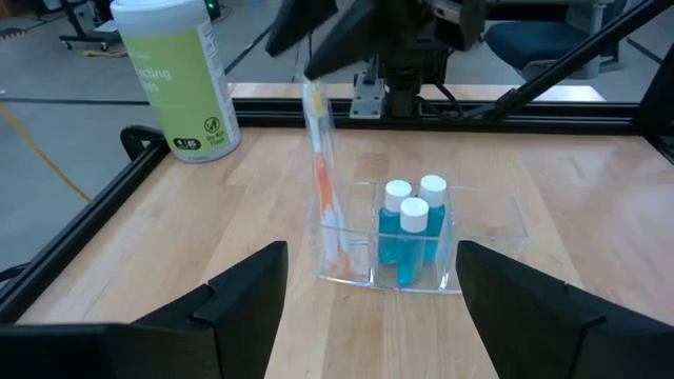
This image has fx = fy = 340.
The distance from the camera to the bottle at pixel (x=413, y=205) is 0.27 m.
Measured sideways from the fingers, the position of the bottle at pixel (x=413, y=205) is 0.05 m right.
